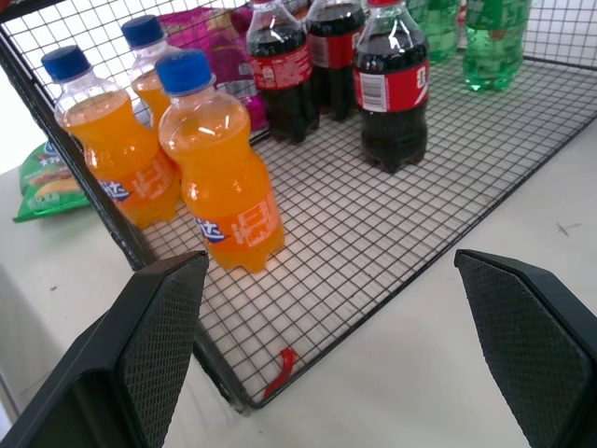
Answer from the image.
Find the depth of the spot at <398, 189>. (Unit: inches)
12.6in
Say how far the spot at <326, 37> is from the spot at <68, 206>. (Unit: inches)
12.2in
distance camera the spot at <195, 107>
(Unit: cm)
20.5cm
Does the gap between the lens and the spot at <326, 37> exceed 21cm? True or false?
True
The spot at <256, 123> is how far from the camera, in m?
0.426m
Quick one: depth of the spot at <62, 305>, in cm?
30.6cm
